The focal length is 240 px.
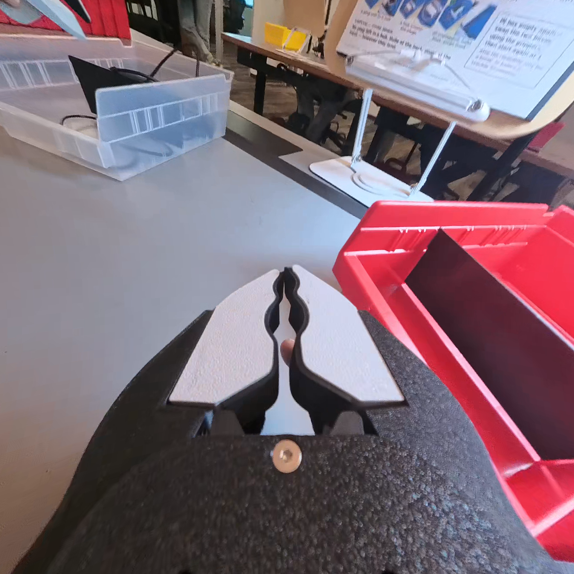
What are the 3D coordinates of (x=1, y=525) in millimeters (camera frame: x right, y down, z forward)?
(-140, 117, 118)

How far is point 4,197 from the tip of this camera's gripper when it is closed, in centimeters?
34.2

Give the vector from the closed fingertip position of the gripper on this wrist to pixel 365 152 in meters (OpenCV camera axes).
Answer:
(0.950, -1.619, 2.759)

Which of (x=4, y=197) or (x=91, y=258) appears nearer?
(x=91, y=258)

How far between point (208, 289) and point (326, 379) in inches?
7.46

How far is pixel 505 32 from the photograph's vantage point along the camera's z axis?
27.3cm

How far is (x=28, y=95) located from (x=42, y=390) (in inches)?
17.58

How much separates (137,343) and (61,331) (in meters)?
0.056

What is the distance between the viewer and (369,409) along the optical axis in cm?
6.2

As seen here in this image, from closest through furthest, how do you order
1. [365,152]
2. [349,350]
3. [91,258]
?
[349,350] → [91,258] → [365,152]

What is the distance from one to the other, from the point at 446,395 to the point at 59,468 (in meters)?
0.197

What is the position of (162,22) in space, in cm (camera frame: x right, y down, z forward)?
(-134.0, -283.6, 258.6)

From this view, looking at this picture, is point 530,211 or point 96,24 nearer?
point 530,211

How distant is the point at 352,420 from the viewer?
0.059 metres

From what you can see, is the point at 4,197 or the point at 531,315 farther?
the point at 4,197

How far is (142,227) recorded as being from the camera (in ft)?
0.902

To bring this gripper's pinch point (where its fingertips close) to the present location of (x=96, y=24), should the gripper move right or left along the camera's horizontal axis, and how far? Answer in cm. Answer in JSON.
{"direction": "left", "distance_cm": 48.9}

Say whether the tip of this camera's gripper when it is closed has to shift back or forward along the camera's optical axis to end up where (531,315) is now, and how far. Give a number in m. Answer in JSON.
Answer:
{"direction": "forward", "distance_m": 0.033}

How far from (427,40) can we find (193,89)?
1.071ft

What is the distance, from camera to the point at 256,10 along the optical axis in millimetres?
3813

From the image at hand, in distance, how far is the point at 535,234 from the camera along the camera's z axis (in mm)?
305

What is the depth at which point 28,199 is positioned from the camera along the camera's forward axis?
0.881 ft

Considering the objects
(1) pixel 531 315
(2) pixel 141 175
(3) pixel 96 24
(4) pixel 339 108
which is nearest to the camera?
(1) pixel 531 315

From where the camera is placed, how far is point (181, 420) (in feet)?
0.196

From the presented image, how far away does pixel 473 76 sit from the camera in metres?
0.293

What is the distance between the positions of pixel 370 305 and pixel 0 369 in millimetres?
262

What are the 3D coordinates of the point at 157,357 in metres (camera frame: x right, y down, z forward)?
(-0.041, 0.022, 0.076)
